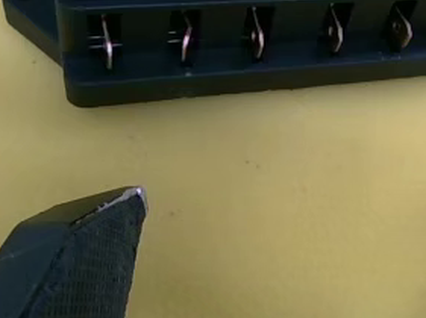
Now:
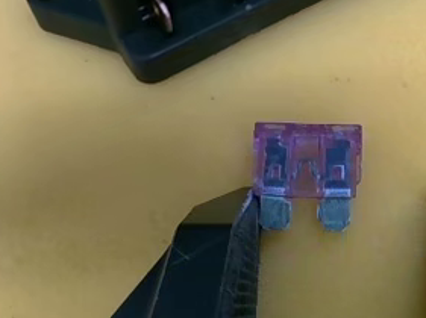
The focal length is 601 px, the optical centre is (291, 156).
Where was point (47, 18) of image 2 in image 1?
[13, 14]
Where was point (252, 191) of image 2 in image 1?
moved
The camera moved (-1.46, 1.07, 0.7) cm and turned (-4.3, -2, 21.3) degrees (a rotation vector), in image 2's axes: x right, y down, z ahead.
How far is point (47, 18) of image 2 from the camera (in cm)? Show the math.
In image 1: (13, 14)
Lens distortion: small
Corrected for the turn = (13, 14) rotated by (4.3, 2, -21.3) degrees = (-6, 77)
Disparity in y = 77 - 18 = 59 px
Pixels from centre = 77 - 156 = -79 px
Depth = (focal length * move down - pixels from centre * move ahead) / disparity = (601 * 1.07 - (-79) * 0.7) / 59 = (643.07 - (-55.3)) / 59 = 698.37 / 59 = 11.8 cm
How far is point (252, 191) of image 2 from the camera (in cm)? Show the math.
In image 1: it moved, so can't triangulate
Depth by eye ~ 10.1 cm
